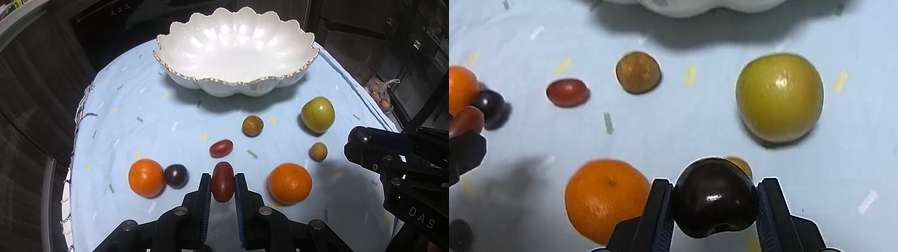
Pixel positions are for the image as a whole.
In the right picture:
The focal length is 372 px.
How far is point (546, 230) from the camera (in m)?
0.19
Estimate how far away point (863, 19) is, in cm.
24.9
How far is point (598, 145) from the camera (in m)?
0.22
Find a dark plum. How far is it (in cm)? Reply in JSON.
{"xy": [714, 197], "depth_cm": 11.1}
